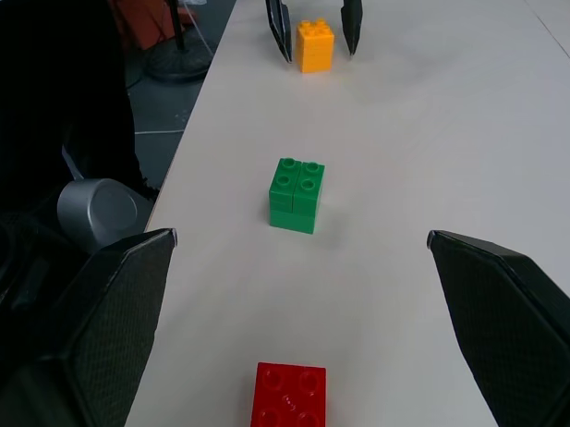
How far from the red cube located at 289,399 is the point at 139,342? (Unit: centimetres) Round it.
10 cm.
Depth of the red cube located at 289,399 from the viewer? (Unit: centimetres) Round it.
15 cm.
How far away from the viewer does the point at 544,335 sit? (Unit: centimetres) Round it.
6 cm.
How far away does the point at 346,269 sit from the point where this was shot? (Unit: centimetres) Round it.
23 cm.
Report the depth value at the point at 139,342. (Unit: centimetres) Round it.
8 cm.
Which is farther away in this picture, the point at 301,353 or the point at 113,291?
The point at 301,353.
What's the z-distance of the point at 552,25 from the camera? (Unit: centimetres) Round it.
45 cm.
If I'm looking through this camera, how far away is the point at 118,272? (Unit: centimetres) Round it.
7 cm.
